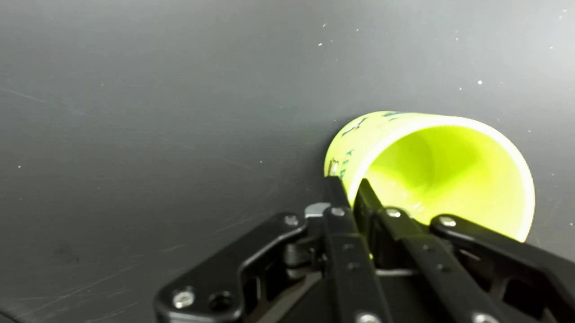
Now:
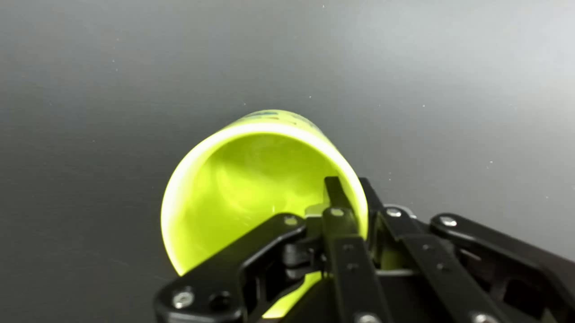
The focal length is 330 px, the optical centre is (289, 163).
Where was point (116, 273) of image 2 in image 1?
[187, 160]
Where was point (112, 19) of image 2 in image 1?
out of view
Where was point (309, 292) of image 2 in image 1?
on the gripper
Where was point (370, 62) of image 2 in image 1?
out of view
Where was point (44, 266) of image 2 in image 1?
[117, 157]
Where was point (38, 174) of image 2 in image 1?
[105, 62]
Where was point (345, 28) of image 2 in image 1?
out of view
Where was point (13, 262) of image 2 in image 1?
[88, 155]
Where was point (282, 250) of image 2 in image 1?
on the gripper
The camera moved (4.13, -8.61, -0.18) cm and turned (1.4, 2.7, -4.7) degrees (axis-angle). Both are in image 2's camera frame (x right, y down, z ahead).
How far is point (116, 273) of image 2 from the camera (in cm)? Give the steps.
Same point in image 1: (187, 160)
Lens distortion: small
Without the rotation = (187, 160) rotated by (-1.4, -2.7, 4.7) degrees = (170, 159)
Parallax in y = 159 − 273 = -114 px
Pixels from centre = 159 − 163 = -4 px
Depth = (focal length × move down − pixels from centre × move ahead) / parallax = (330 × (-8.61) − (-4) × (-0.18)) / (-114) = (-2841.3 − 0.72) / (-114) = -2842.02 / (-114) = 24.9 cm
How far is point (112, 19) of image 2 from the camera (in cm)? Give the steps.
Same point in image 1: out of view, so can't triangulate
Depth ≈ 22.1 cm
